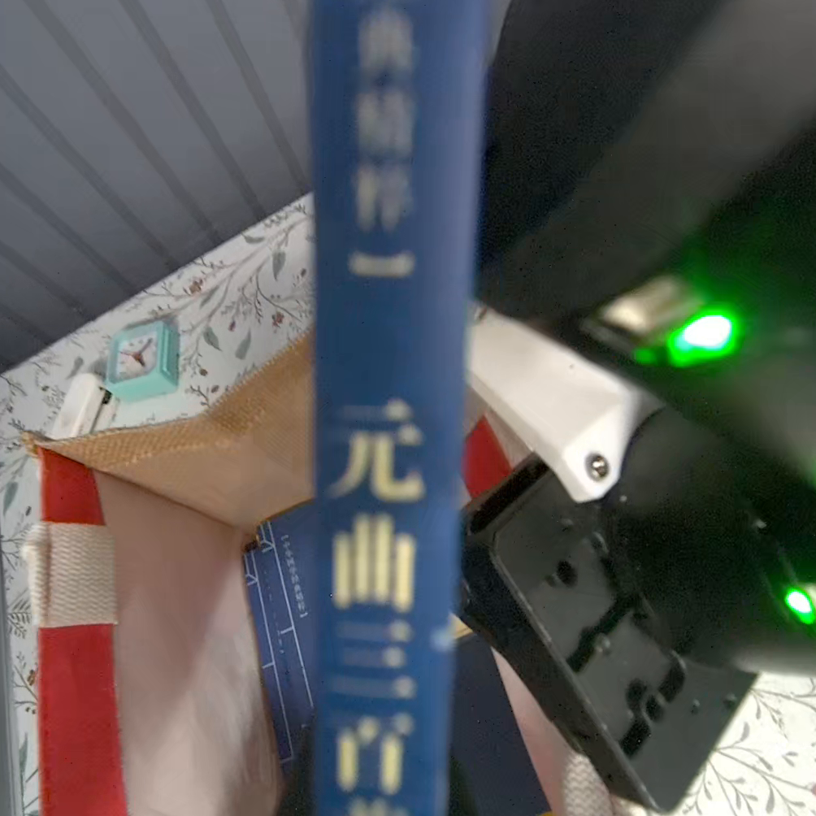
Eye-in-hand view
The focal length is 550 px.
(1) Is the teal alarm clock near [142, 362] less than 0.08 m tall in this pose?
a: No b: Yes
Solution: b: Yes
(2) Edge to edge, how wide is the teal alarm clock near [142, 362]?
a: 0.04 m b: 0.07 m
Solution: b: 0.07 m
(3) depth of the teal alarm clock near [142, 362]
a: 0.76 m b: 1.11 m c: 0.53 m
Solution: c: 0.53 m
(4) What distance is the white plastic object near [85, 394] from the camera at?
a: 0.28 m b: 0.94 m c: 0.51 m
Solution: c: 0.51 m
